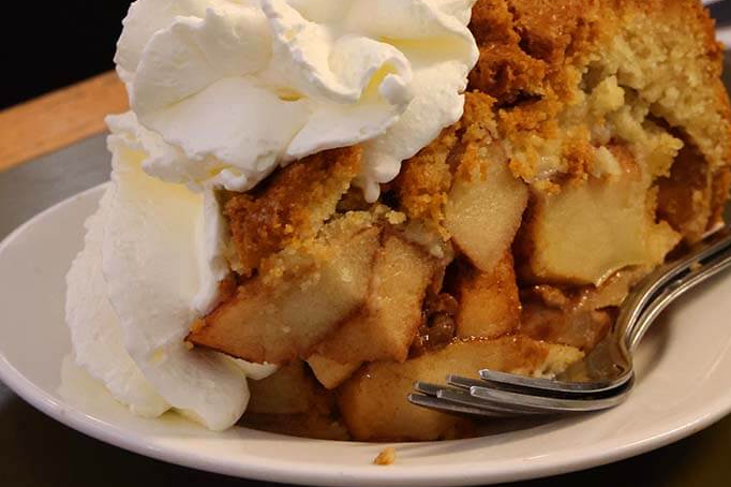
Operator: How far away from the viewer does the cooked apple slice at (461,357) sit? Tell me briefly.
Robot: 43.1cm from the camera.
